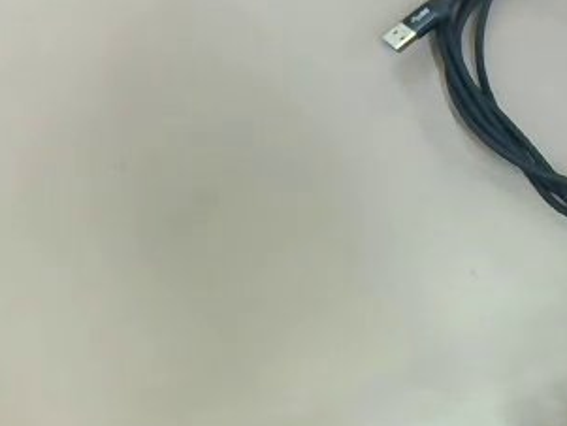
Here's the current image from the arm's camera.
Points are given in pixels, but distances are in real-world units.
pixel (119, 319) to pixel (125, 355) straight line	1.8 centimetres
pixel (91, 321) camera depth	33.4 centimetres
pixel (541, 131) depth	32.5 centimetres
